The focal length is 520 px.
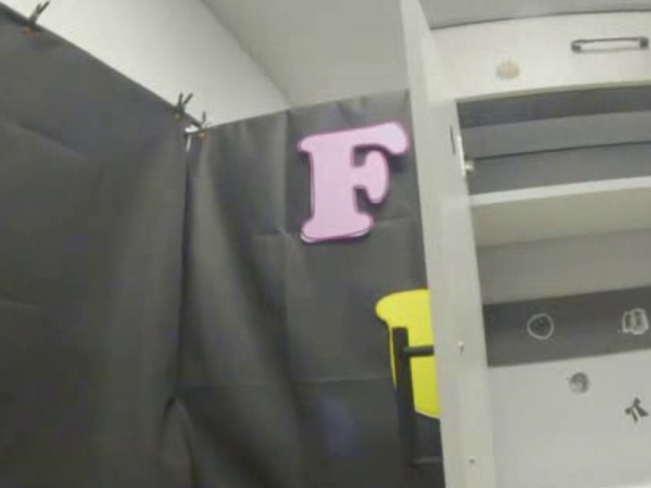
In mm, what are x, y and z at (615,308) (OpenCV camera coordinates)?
(347, 85, 533)

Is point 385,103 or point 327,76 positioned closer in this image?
point 385,103

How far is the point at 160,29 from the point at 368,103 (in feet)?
4.580

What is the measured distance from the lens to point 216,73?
2.263m

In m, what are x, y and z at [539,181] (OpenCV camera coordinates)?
(0.271, -0.095, 0.603)

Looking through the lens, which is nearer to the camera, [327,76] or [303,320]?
[303,320]

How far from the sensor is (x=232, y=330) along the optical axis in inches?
35.32

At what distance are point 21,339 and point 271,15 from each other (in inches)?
87.33

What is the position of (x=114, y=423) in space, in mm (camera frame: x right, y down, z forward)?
(-416, 373, 853)

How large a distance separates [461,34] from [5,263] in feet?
2.726

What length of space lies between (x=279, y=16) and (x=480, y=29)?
2.179 m

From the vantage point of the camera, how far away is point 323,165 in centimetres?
95.2

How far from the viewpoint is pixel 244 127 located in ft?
3.404

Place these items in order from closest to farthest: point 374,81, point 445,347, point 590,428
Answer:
point 445,347 < point 590,428 < point 374,81

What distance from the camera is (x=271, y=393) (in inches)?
33.33

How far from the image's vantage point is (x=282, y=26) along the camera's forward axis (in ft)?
8.088

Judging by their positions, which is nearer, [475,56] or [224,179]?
[475,56]

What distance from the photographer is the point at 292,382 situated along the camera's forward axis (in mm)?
839

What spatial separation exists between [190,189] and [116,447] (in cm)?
59.4

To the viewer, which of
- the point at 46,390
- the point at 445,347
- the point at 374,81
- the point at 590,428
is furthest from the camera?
the point at 374,81

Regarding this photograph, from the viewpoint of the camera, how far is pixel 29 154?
87.3 cm

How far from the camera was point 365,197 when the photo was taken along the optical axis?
909 millimetres

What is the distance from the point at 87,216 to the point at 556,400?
0.937 m
